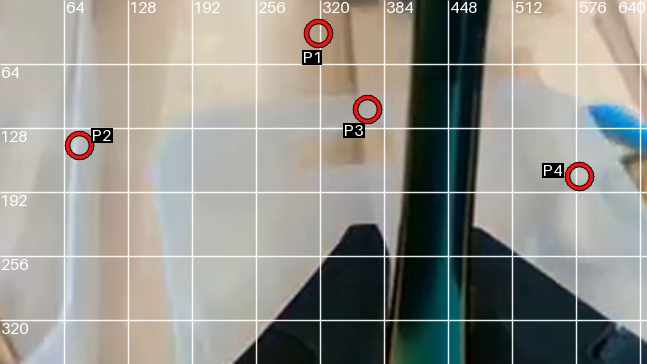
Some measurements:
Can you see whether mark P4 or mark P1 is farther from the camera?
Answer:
mark P1
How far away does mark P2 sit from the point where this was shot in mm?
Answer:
roughly 364 mm
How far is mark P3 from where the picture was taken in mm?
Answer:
roughly 389 mm
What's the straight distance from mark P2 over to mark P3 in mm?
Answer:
roughly 135 mm
